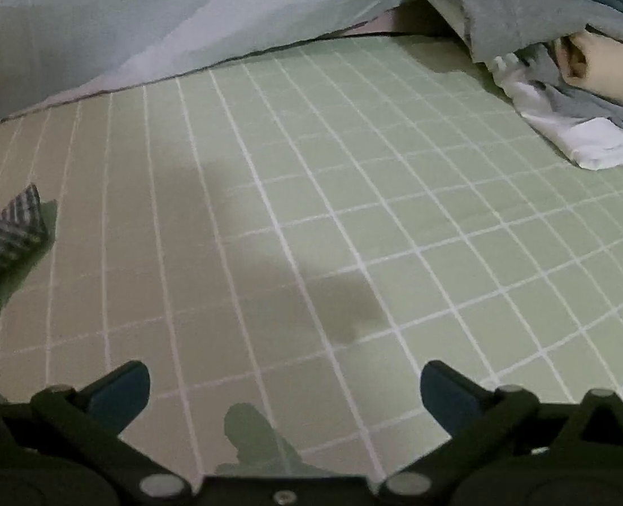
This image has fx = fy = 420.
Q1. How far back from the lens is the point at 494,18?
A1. Around 13.9 inches.

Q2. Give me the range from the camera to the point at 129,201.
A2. Around 11.4 inches.

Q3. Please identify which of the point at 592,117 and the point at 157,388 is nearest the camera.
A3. The point at 157,388.

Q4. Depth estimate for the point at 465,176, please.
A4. Around 12.4 inches.

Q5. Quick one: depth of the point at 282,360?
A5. Around 8.1 inches.

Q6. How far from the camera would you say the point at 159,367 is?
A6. Around 7.9 inches.

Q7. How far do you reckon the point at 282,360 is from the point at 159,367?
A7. Around 2.5 inches.

